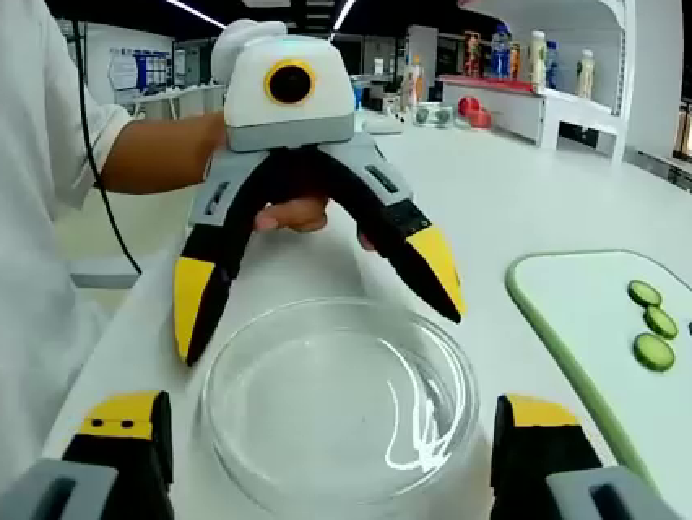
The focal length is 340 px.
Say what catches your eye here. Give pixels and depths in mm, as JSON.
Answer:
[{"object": "board", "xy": [609, 364], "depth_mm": 139}]

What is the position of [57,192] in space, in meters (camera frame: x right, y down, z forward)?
(-0.331, -0.071, 0.284)

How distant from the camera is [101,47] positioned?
391.2cm

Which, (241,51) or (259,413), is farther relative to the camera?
(241,51)

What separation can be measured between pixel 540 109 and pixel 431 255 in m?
0.851

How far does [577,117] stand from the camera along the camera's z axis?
0.746m

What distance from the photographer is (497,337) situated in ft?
0.571

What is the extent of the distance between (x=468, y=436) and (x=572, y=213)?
1.132 feet

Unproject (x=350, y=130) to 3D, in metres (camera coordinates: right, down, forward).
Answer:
(0.003, -0.078, 0.197)

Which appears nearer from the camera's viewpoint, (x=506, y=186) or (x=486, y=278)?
(x=486, y=278)

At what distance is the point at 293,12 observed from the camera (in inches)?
213.00

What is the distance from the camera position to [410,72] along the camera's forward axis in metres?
1.164

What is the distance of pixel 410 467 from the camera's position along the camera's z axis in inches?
4.34

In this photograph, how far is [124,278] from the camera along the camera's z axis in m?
0.388

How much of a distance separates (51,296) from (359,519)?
0.284 metres

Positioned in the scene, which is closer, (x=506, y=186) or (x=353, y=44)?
(x=506, y=186)

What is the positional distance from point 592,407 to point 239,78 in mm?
249

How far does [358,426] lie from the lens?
127 mm
